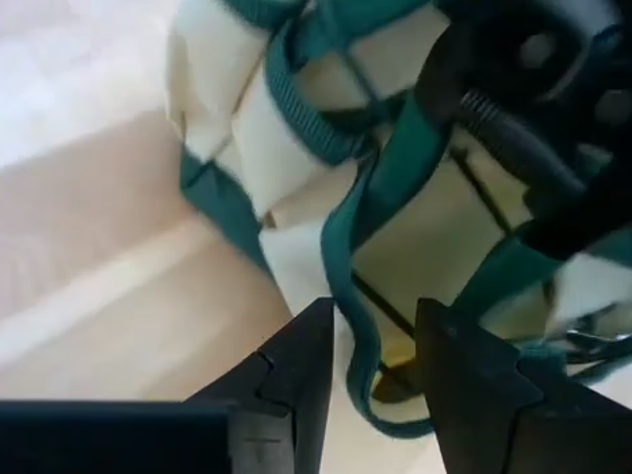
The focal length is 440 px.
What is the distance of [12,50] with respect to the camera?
171mm

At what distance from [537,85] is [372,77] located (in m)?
0.035

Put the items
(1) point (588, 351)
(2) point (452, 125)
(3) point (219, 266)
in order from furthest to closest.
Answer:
(3) point (219, 266) > (1) point (588, 351) > (2) point (452, 125)

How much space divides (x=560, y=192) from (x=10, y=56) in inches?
7.70

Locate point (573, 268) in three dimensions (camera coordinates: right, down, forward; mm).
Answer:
(53, 7, 88)

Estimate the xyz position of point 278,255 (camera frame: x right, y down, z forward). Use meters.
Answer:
(-0.011, 0.006, 0.136)

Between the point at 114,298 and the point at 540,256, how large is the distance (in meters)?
0.141

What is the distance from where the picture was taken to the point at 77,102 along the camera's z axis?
176mm

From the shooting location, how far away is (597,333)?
0.104 meters

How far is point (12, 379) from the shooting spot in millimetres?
141

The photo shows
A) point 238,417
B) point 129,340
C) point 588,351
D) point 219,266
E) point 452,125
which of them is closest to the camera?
point 238,417

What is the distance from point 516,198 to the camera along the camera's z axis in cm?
9.7

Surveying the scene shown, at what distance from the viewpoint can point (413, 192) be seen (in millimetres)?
90

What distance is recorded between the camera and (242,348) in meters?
0.174

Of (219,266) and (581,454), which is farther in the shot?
(219,266)

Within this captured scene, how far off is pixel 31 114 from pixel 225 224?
82 millimetres

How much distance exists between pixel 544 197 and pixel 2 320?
0.530 ft

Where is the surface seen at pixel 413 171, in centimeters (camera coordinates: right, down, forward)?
(2.0, -1.3, 8.7)

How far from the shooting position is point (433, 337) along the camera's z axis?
0.088 meters

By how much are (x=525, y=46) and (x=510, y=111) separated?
0.010 metres

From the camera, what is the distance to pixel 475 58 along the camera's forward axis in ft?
0.237

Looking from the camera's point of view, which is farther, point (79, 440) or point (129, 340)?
point (129, 340)

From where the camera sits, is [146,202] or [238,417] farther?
[146,202]
